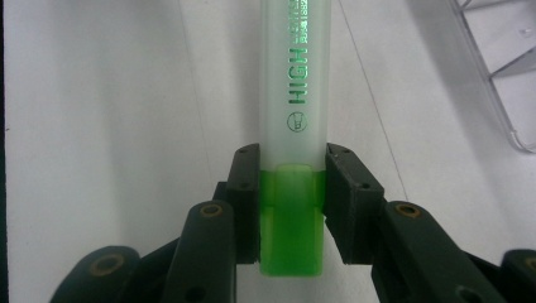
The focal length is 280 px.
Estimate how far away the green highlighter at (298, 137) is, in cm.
8.2
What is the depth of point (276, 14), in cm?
7.9
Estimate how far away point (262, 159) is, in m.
0.085
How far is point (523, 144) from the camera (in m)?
0.136
